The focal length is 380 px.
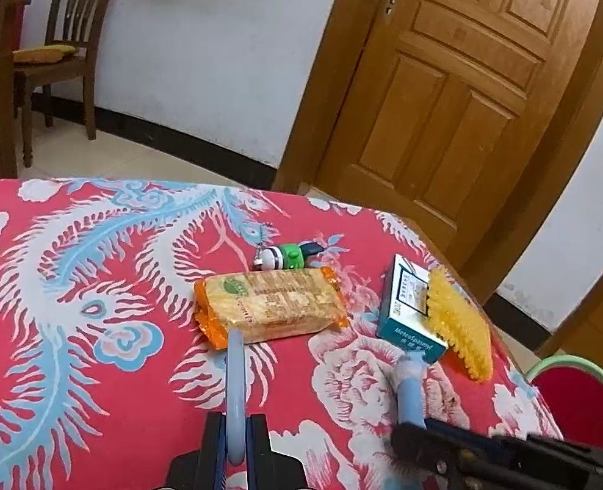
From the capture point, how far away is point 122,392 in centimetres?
15.4

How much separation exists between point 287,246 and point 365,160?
1439 mm

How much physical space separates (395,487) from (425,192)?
1535 mm

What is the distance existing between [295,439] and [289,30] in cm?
139.6

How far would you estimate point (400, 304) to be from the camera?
25.7 cm

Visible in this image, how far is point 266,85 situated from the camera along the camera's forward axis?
137.1 cm

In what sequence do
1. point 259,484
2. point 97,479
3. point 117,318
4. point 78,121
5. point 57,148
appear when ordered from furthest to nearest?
point 78,121 → point 57,148 → point 117,318 → point 97,479 → point 259,484

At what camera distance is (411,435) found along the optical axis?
0.164 metres

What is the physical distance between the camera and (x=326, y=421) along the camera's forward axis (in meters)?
0.183

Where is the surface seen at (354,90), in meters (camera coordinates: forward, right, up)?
(1.514, 0.240, 0.664)

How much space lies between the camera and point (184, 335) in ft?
0.643

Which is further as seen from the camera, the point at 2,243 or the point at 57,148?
the point at 57,148

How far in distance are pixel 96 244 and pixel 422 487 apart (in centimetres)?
25.5

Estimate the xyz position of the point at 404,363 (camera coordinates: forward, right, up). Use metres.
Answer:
(0.208, 0.062, -0.066)

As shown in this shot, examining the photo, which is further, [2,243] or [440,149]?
[440,149]

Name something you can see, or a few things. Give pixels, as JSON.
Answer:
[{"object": "flat blue plastic ring", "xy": [234, 379]}]

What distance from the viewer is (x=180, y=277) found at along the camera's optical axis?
0.232m

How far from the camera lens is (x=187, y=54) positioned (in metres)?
1.387
